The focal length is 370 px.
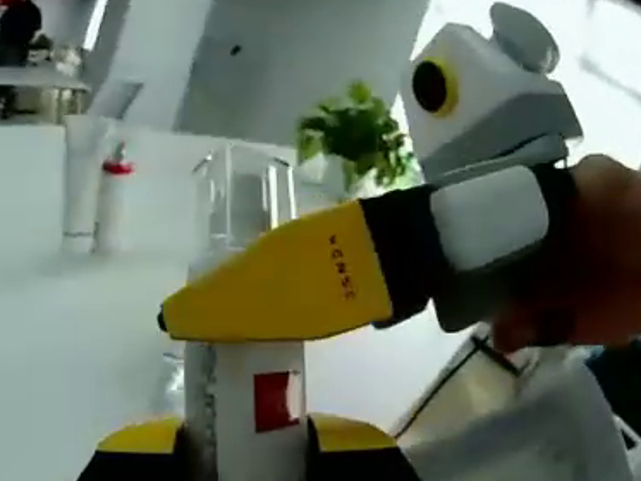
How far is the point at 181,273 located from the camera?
0.46 meters

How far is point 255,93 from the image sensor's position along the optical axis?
3.06 meters

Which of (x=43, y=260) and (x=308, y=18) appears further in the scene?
(x=308, y=18)

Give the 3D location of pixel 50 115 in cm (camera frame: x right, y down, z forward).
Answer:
(-292.9, -145.8, 307.5)

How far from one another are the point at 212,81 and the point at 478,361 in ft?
10.98

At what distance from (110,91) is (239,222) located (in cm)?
179.9

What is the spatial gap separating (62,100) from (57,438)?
4.20 m

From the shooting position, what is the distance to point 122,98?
5.258 feet

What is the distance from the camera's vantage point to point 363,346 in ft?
1.57

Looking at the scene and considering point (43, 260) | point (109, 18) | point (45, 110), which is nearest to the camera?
point (43, 260)

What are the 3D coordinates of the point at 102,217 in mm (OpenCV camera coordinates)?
(-276, -32, 405)

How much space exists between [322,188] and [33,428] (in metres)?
1.02

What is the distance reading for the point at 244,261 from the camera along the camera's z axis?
7.5 cm

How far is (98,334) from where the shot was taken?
306mm

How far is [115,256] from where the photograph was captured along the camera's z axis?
1.419 feet

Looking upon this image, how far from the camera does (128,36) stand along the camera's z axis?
2159mm

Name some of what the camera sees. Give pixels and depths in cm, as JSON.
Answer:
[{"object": "white bottle", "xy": [246, 416], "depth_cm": 8.6}, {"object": "potted plant", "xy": [363, 136], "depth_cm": 108.4}]

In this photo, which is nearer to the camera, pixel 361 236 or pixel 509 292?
pixel 361 236
